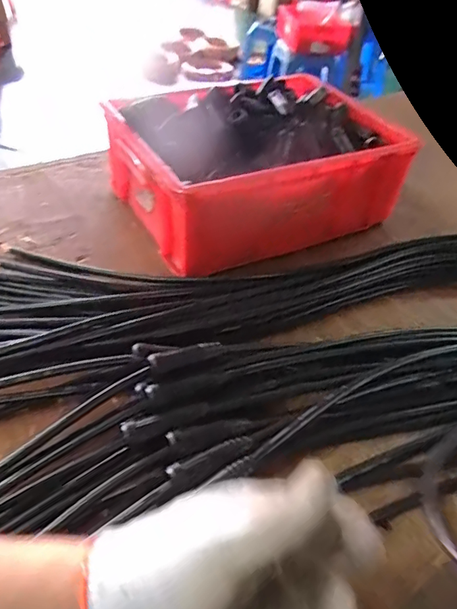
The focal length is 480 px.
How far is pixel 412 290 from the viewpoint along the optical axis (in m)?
0.64

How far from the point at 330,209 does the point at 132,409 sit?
428mm

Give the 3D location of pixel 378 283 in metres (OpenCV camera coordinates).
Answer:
(0.196, -0.028, 0.622)

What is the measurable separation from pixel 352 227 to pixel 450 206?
29.1 cm

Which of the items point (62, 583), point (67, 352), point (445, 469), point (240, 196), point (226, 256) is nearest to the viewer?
point (62, 583)

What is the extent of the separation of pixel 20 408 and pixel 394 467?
0.37m

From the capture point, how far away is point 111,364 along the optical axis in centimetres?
49.2

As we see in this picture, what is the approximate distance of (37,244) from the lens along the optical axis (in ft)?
2.24

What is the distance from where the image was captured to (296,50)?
2605mm

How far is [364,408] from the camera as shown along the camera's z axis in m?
0.49

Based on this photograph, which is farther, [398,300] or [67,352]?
[398,300]

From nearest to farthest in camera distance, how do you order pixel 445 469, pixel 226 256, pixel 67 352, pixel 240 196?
pixel 445 469 → pixel 67 352 → pixel 240 196 → pixel 226 256

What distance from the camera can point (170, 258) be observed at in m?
0.66

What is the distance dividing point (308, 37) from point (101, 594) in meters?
2.87

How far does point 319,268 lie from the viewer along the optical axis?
0.62 m

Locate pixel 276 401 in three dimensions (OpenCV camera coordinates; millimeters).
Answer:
(48, 96, 473)

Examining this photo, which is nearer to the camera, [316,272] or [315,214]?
[316,272]

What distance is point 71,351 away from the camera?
51.2 cm

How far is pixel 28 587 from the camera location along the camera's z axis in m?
0.25

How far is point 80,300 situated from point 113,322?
71 mm

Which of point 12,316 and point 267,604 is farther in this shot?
point 12,316

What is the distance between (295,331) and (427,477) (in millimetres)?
215

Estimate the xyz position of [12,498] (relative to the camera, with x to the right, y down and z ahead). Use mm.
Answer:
(-183, 165, 404)
